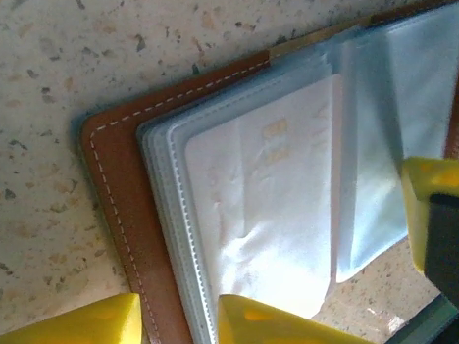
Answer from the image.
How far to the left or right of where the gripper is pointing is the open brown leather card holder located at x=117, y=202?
Something like 0.6 inches to the left.
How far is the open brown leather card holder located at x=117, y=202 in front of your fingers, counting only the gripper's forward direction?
Approximately 0.5 inches.
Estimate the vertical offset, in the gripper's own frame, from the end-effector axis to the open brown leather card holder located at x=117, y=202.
Move the gripper 1.0 inches up.
